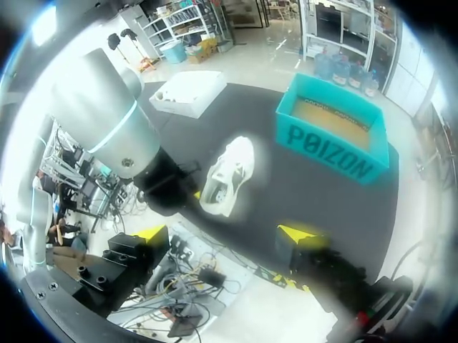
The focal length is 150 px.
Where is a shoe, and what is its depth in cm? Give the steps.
Pixel: (232, 169)
Endpoints: (211, 166), (242, 184)
Apparent size = sqrt((242 - 211)^2 + (184 - 166)^2) = 36 px
Real size ≈ 11.4 cm
Depth = focal length * real size / apparent size = 150 * 11.4 / 36 = 47.5 cm
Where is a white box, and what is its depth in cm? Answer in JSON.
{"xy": [189, 92], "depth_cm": 65.6}
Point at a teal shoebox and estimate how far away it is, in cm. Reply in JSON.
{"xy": [298, 135], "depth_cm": 42.5}
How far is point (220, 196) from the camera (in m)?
0.47
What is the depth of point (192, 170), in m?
0.30
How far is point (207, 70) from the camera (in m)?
2.35
